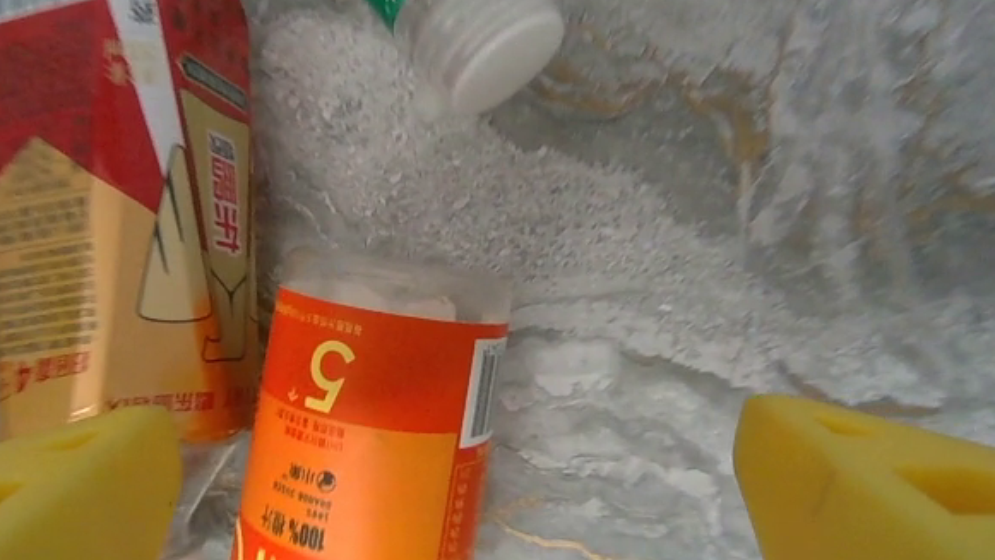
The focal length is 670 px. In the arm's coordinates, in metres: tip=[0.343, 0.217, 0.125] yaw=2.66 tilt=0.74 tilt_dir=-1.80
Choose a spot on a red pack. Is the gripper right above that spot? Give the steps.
Red pack: pixel (107, 199)
Spot straight below the gripper: (536, 396)
Offset right in the image ≈ -0.093 m
Offset up in the image ≈ 0.049 m
Image right, in the arm's axes = (cos(yaw), sin(yaw)) = (cos(2.66), sin(2.66)) = (-0.886, 0.463)
Image up, in the arm's axes = (-sin(yaw), cos(yaw)) = (-0.463, -0.886)
Move = offset right * image right + offset up * image up = -0.093 * (-0.886, 0.463) + 0.049 * (-0.463, -0.886) = (0.060, -0.086) m
New position = tip + move = (0.343, 0.217) + (0.060, -0.086) = (0.403, 0.131) m
Distance to move = sqrt(0.060^2 + (-0.086)^2) = 0.105 m
Lined up (within 0.02 m)? 0.105 >= 0.02, so no
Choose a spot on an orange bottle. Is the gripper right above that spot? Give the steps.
Orange bottle: pixel (381, 439)
Spot straight below the gripper: (536, 396)
Offset right in the image ≈ -0.026 m
Offset up in the image ≈ -0.004 m
Image right, in the arm's axes = (cos(yaw), sin(yaw)) = (cos(2.66), sin(2.66)) = (-0.886, 0.463)
Image up, in the arm's axes = (-sin(yaw), cos(yaw)) = (-0.463, -0.886)
Move = offset right * image right + offset up * image up = -0.026 * (-0.886, 0.463) + (-0.004) * (-0.463, -0.886) = (0.025, -0.008) m
New position = tip + move = (0.343, 0.217) + (0.025, -0.008) = (0.368, 0.209) m
Distance to move = sqrt(0.025^2 + (-0.008)^2) = 0.026 m
Lined up (within 0.02 m)? 0.026 >= 0.02, so no
